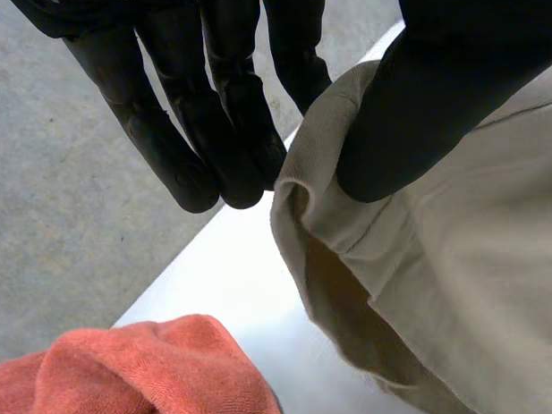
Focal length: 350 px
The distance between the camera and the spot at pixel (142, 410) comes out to 22 cm.
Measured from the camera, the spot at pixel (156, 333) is 29 cm away.
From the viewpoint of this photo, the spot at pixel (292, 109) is 83 cm away.
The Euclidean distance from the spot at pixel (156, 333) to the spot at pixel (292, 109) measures 65 cm.
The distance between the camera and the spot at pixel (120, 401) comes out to 22 cm.
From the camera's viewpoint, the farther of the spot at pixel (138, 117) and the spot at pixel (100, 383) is the spot at pixel (100, 383).
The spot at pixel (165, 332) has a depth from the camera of 29 cm.
